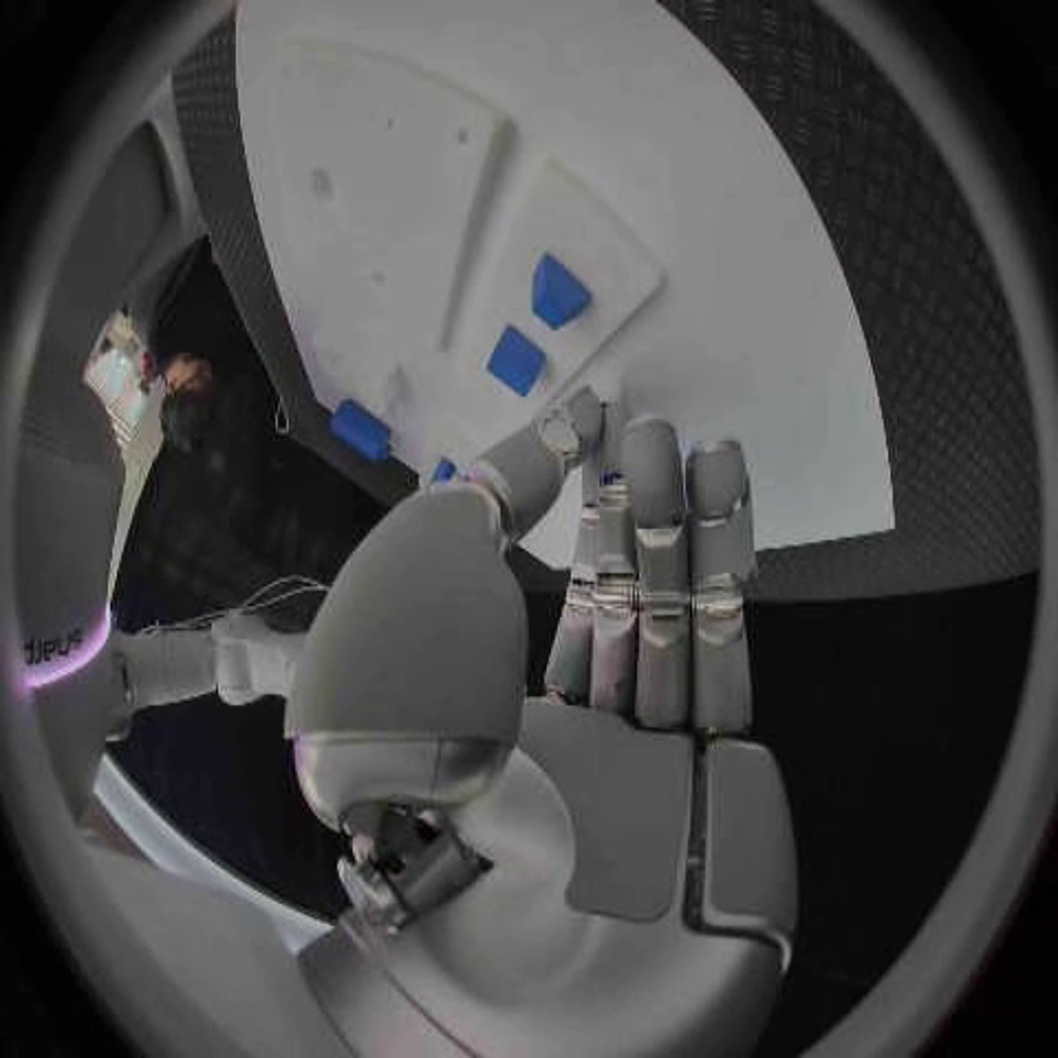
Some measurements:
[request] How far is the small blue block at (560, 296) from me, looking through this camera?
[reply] ~9.3 centimetres
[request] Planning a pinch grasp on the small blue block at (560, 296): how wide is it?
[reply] ~1.9 centimetres
